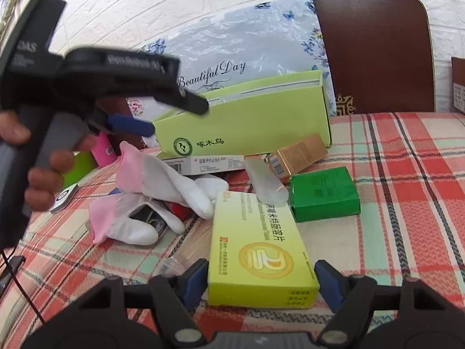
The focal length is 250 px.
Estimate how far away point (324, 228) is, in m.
0.218
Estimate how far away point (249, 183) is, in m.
0.308
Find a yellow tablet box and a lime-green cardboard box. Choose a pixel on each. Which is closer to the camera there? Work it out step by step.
Yellow tablet box: pixel (259, 259), depth ≈ 13.0 cm
Lime-green cardboard box: pixel (263, 115), depth ≈ 32.6 cm
Depths: 13.0 < 32.6
Closer to the camera: yellow tablet box
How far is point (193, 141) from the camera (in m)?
0.377
